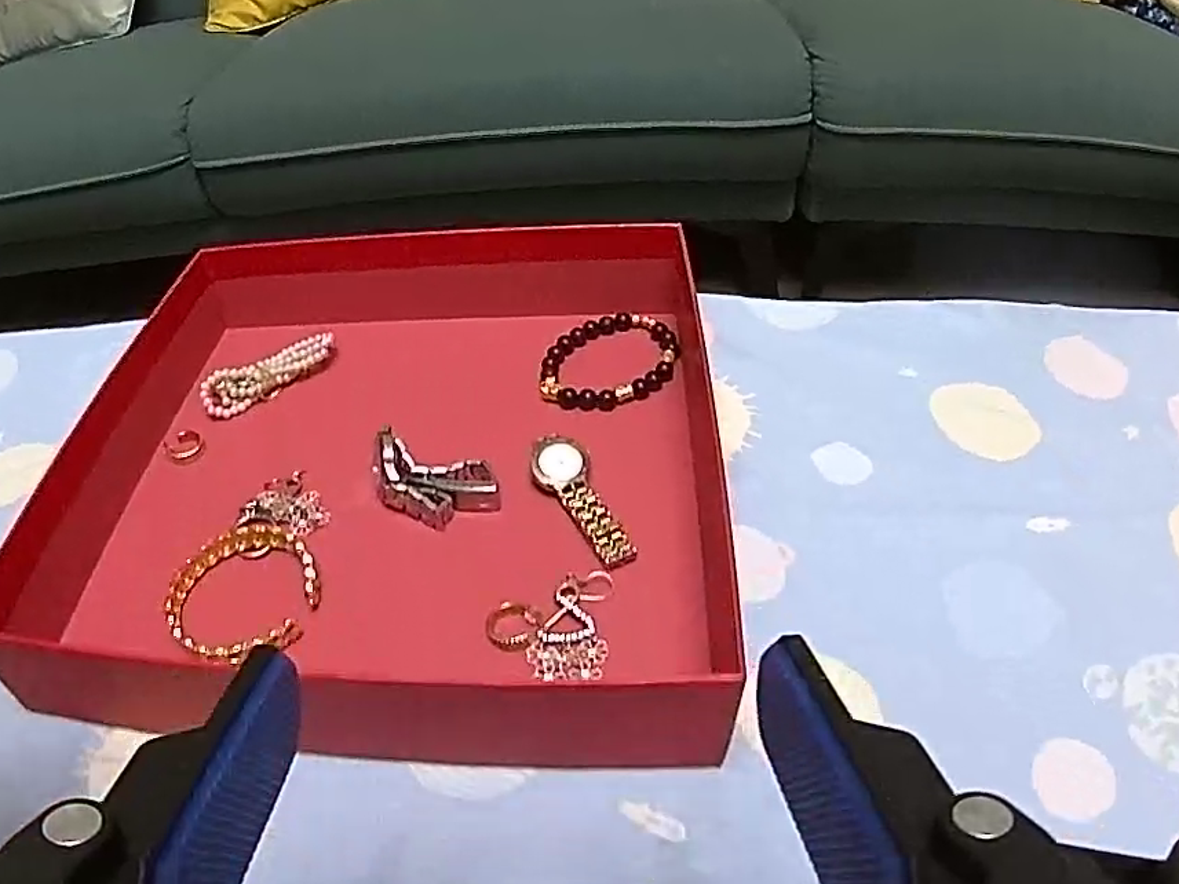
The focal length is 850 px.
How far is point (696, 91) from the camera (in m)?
0.83
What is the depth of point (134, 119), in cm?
90.5
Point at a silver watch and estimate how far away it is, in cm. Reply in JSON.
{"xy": [437, 481], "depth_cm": 31.6}
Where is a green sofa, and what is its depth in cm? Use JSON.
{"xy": [524, 113], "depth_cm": 84.5}
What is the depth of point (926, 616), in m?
0.26
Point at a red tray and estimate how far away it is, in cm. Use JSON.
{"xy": [69, 499], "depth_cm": 29.2}
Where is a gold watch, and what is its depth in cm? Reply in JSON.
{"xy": [586, 499], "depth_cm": 30.9}
